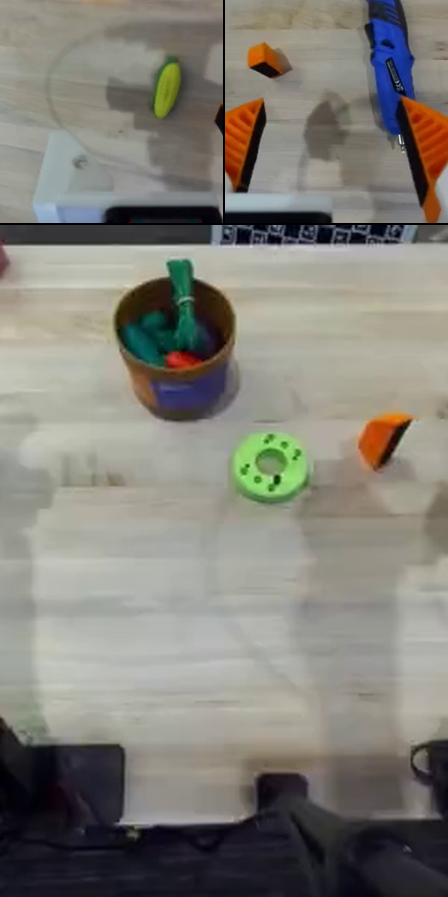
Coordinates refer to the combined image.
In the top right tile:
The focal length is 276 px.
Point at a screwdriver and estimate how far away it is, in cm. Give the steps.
Location: (388, 50)
Opposite edges: (372, 66), (414, 58)
Apparent span = sqrt((414 - 372)^2 + (66 - 58)^2) = 43 px
Actual span ≈ 5.5 cm
Depth = focal length * actual span / apparent span = 276 * 5.5 / 43 = 35.3 cm
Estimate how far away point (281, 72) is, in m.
0.388
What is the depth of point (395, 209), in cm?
36.9
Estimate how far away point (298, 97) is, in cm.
39.3
